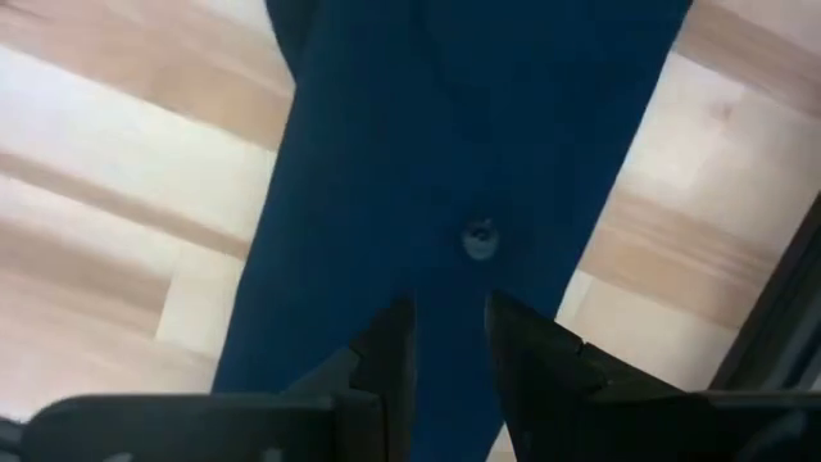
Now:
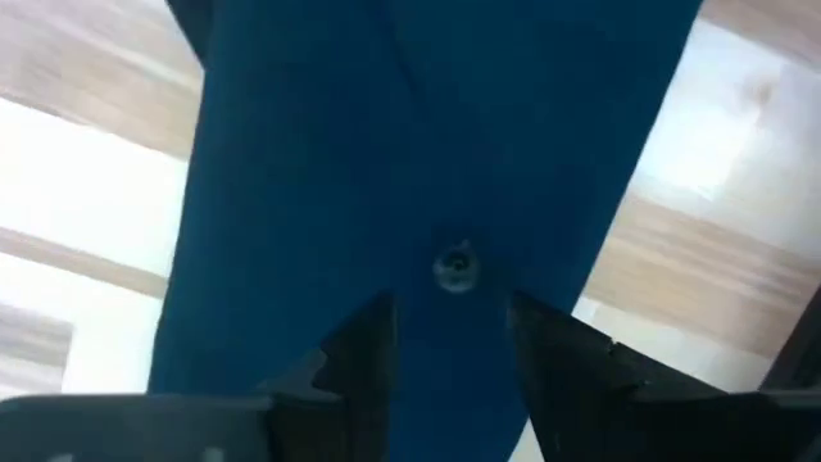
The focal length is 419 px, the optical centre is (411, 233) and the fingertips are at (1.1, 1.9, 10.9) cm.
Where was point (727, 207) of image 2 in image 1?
[699, 202]
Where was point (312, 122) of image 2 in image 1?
[372, 124]
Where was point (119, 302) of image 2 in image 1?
[209, 260]
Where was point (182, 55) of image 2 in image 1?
[278, 71]
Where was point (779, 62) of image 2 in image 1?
[739, 88]
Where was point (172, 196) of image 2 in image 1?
[259, 177]
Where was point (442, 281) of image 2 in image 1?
[468, 250]
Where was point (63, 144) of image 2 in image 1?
[179, 134]
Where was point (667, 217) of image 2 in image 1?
[651, 209]
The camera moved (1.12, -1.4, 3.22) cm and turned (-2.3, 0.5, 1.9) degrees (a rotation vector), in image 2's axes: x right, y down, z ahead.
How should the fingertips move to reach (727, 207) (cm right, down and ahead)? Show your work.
Match in image 1: (699, 202)
Lens distortion: small
With the camera's turn undone = (699, 202) rotated by (2.3, -0.5, -1.9) degrees = (693, 176)
Parallax in x = 693 - 727 = -34 px
Pixels from centre = 693 - 411 = 282 px
Depth = (focal length * move right - pixels from centre * move ahead) / parallax = (419 * 1.12 - 282 * 3.22) / (-34) = (469.28 - 908.04) / (-34) = -438.76 / (-34) = 12.9 cm
Right of the camera ≈ 9.9 cm
Down from the camera ≈ -0.8 cm
Offset = (right, down, depth) - fingertips = (9.9, -0.8, 12.9) - (1.1, 1.9, 10.9) = (8.8, -2.7, 2.0) cm
Between the fingers? no
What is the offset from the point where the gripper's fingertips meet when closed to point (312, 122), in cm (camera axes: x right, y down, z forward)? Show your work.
Match in image 1: (372, 124)
Lens distortion: small
With the camera's turn undone = (372, 124) rotated by (2.3, -0.5, -1.9) degrees = (364, 107)
Parallax in x = 364 - 312 = 52 px
Pixels from centre = 364 - 411 = -47 px
Depth = (focal length * move right - pixels from centre * move ahead) / parallax = (419 * 1.12 - (-47) * 3.22) / 52 = (469.28 - (-151.34)) / 52 = 620.62 / 52 = 11.9 cm
Right of the camera = (x - centre x) * depth / focal length = (312 - 411) * 11.9 / 419 = -2.8 cm
Down from the camera = (y - centre y) * depth / focal length = (122 - 233) * 11.9 / 419 = -3.2 cm
Offset = (right, down, depth) - fingertips = (-2.8, -3.2, 11.9) - (1.1, 1.9, 10.9) = (-3.9, -5.1, 1.0) cm
Between the fingers? no
